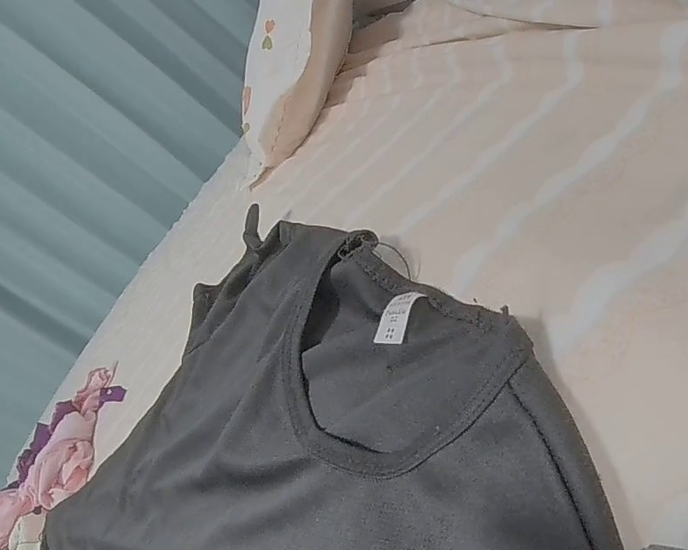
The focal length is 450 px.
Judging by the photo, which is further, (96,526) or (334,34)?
(334,34)

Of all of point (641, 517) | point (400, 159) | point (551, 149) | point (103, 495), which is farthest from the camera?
point (103, 495)

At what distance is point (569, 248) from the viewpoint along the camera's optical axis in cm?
17.2

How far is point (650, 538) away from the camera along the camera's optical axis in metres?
0.09

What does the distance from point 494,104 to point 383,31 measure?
1.524 feet

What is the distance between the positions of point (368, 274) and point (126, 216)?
64.59 inches

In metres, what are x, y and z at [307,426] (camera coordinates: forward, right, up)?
(0.220, -0.019, -0.075)

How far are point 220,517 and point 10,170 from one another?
1758mm

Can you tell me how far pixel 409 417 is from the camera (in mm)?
178

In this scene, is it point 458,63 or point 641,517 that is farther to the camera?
point 458,63

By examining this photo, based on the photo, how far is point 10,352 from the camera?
1.72 metres

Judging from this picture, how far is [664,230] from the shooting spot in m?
0.14

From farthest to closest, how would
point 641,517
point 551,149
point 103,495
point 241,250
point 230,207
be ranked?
point 230,207, point 241,250, point 103,495, point 551,149, point 641,517

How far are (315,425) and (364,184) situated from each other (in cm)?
23.0

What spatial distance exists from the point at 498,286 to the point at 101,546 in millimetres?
408

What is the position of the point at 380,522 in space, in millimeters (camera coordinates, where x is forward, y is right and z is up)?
(154, 12, -92)

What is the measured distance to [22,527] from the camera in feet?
1.88

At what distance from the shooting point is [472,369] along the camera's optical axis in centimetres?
16.7

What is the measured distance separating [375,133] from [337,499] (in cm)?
37.0

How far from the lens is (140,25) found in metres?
1.40

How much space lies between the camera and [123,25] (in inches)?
54.36

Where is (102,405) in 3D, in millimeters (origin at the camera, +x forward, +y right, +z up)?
(684, -396, -199)

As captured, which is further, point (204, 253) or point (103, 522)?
point (204, 253)
